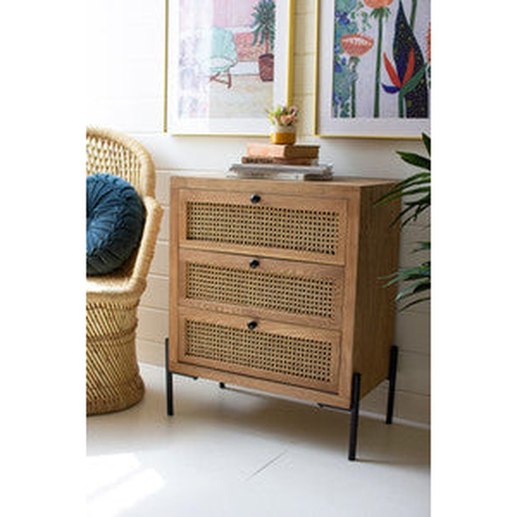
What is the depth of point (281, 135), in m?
2.31
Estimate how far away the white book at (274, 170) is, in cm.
218.6
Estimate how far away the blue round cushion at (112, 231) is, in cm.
252.9
